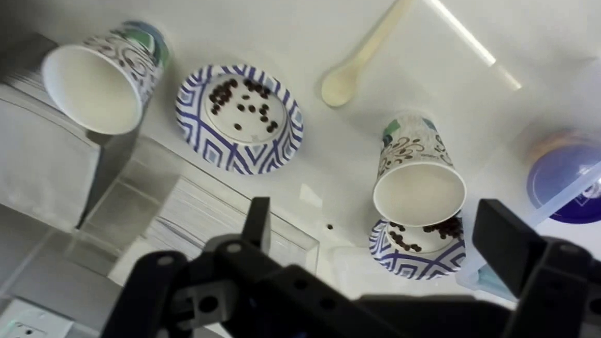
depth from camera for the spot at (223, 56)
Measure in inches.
16.6 inches
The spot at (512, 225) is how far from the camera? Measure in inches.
5.2 inches
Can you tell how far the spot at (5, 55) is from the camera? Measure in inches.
15.7 inches
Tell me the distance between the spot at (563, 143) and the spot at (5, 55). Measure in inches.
22.9 inches
